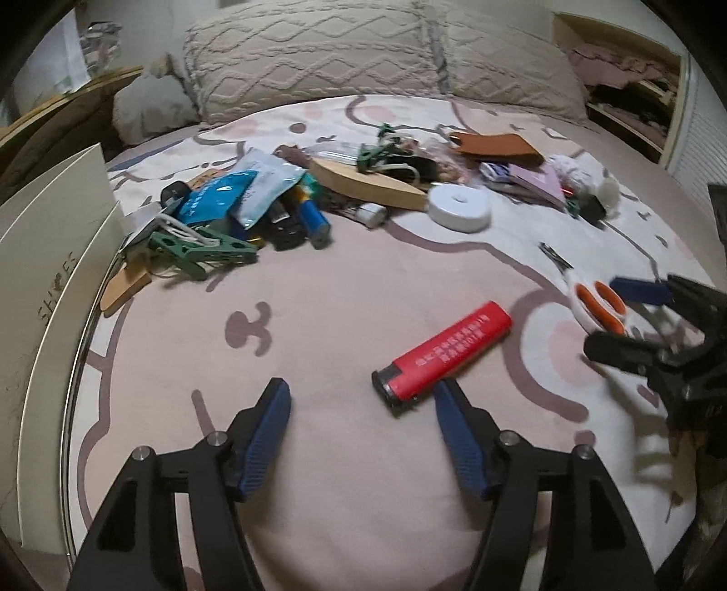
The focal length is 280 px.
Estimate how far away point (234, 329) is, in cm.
14.5
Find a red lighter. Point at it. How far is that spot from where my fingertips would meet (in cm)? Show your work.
Where the fingertips would meet: at (359, 384), depth ≈ 13.1 cm
Red lighter: at (435, 358), depth ≈ 11.9 cm
Forward = object depth - fingertip depth = 11.9 - 13.1 = -1.2 cm
Right of the fingertips ≈ 3.3 cm
Down from the fingertips ≈ -1.4 cm
Distance = √(forward² + right² + down²) = √((-1.2)² + 3.3² + (-1.4)²) = 3.8 cm
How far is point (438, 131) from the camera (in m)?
0.33
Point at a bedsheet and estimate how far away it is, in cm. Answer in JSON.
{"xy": [362, 503], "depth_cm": 8.8}
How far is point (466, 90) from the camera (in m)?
0.58
